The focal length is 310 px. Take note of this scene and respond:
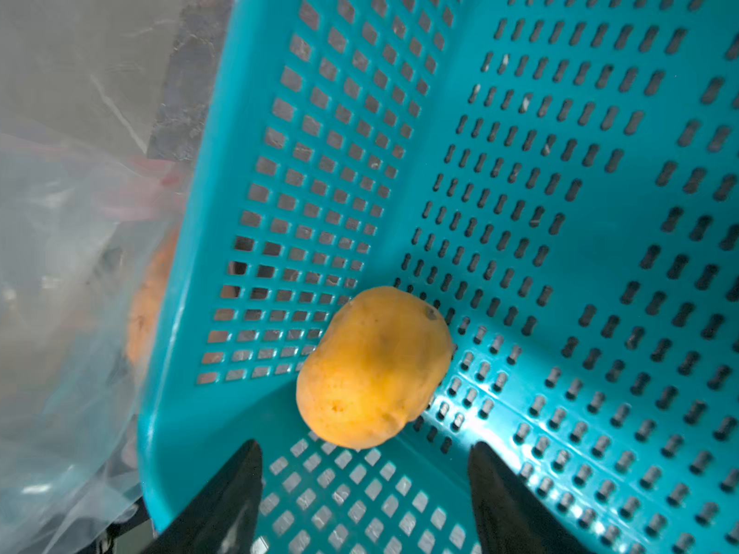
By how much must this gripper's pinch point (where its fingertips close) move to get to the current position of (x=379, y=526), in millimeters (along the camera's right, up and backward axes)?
(4, -64, -58)

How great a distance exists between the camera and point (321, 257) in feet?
0.535

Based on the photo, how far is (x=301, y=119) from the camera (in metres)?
0.121

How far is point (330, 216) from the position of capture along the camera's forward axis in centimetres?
16.1

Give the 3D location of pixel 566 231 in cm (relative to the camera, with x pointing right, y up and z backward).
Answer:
(8.8, 1.9, -13.8)

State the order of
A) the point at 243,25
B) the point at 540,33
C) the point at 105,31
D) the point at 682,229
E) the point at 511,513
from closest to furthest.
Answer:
the point at 511,513 → the point at 243,25 → the point at 682,229 → the point at 540,33 → the point at 105,31

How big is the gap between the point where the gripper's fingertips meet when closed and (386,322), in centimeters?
5.5

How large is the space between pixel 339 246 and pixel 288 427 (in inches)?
3.95

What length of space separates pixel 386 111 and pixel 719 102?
12.6 cm

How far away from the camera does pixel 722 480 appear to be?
0.114 metres

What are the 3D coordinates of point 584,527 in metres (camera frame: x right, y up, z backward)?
(0.095, -0.103, -0.137)

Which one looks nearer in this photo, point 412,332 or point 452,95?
point 412,332

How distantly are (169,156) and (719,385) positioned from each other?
432 millimetres

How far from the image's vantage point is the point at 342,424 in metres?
0.141

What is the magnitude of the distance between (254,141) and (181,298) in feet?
0.199

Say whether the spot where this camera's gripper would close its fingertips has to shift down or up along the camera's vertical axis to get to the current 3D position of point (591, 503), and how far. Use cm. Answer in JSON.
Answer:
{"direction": "down", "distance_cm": 4.2}

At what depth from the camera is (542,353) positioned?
144 mm

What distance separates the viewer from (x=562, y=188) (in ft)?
0.456

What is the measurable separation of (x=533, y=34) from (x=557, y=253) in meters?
0.098

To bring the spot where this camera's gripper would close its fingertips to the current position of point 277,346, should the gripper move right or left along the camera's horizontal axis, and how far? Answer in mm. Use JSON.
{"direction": "left", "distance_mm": 50}

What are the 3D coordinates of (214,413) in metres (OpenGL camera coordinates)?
(-0.077, -0.063, -0.154)

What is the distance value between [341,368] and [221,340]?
57 millimetres

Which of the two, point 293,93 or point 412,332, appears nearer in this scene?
point 293,93

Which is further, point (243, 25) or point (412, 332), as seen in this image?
point (412, 332)

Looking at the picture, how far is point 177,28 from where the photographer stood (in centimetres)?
32.2

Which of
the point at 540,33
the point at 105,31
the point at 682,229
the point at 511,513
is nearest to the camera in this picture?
the point at 511,513

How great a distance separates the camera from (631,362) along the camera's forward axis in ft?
0.417
